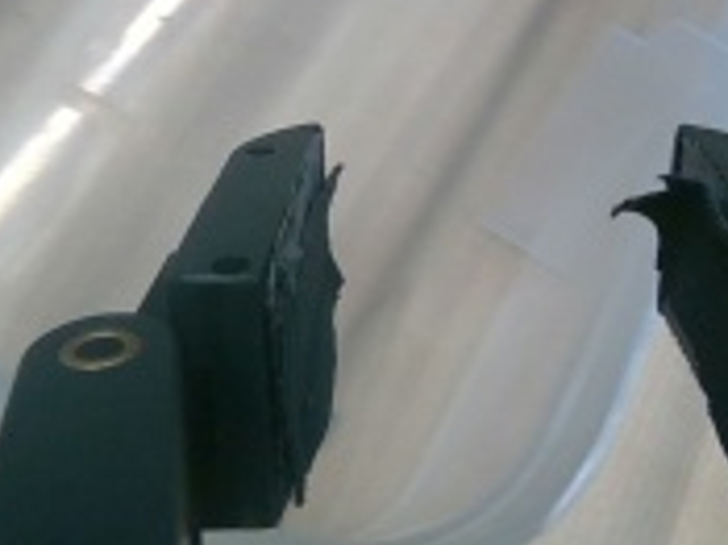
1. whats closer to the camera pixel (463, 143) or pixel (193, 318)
Pixel (193, 318).
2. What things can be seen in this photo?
Dark gripper jaws, a pale shiny surface, clear curved edge
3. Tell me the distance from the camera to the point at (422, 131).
Approximately 23.7 cm.
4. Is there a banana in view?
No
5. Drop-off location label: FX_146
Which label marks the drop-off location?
The drop-off location is labelled FX_146.
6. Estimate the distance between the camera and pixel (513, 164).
Approximately 23.7 cm.
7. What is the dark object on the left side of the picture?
It is one of the gripper's jaws.
